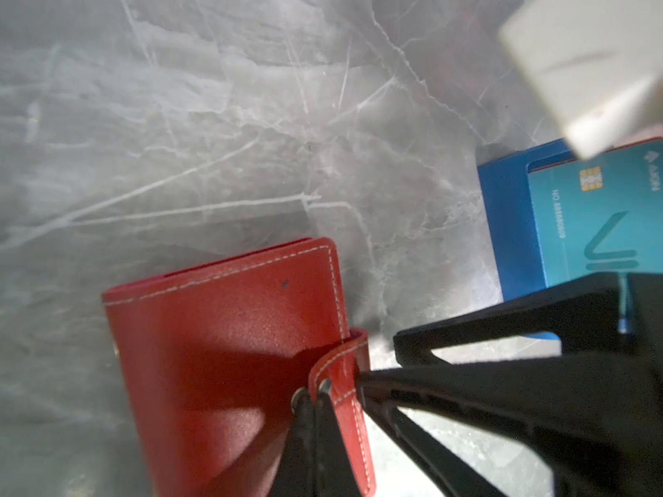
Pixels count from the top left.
<question>Where do I need to move, side to side and up and down, to be pointing at the teal credit card near (606, 215) (millimetres)? A rough figure will do. Number only. Count left and up as positive.</question>
<answer>[-153, 37]</answer>
<question>Lining up with the blurred white housing near (623, 73) — what's the left/right and up/down move for the gripper (millimetres)? A rough figure will do. Number only. Count left and up as positive.</question>
<answer>[-52, 92]</answer>
<question>Determine the displacement, expressed in the gripper frame, that brings the fingertips to the small blue tray near (502, 224). Measure in millimetres. A rough figure will do. Number only. Count left and up and forward as positive.</question>
<answer>[-111, 27, 90]</answer>
<question>Along the gripper's pointing direction, would the teal credit card near (606, 215) lie beyond a 100 mm advance? (Y/N)</question>
<answer>N</answer>
